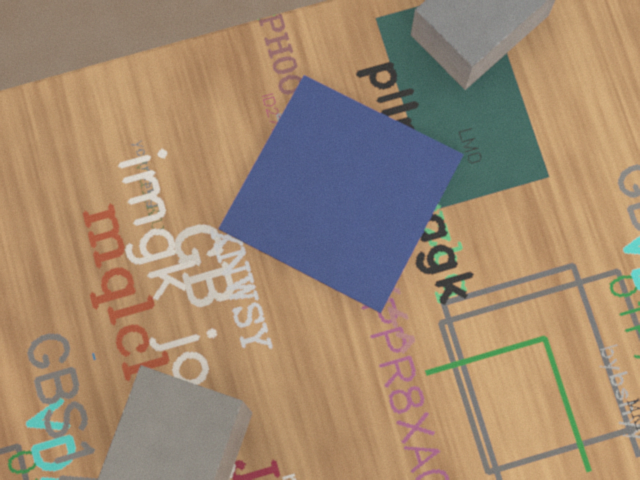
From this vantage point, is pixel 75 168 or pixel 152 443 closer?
pixel 152 443

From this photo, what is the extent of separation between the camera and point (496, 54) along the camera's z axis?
52.9 cm

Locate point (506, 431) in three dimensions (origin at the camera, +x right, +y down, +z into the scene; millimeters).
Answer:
(77, 79, 509)

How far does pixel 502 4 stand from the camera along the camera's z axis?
51.7 centimetres

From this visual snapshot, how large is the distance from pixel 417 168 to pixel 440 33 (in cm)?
5.8

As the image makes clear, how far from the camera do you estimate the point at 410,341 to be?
20.35 inches

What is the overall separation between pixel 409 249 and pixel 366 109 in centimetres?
6.5

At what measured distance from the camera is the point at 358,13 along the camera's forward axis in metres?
0.548

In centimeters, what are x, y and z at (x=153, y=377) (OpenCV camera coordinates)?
(-6.1, 5.1, 45.4)

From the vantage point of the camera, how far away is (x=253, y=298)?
521 millimetres

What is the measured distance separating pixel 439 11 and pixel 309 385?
16.6 centimetres

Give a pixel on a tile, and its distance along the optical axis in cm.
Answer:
(341, 193), 52.8 cm

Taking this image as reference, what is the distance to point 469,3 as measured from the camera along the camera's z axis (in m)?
0.517

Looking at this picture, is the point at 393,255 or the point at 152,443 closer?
the point at 152,443

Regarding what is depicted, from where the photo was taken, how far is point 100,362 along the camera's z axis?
1.694 feet

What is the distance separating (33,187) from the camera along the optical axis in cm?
53.3

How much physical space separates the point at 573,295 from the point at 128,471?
0.201m
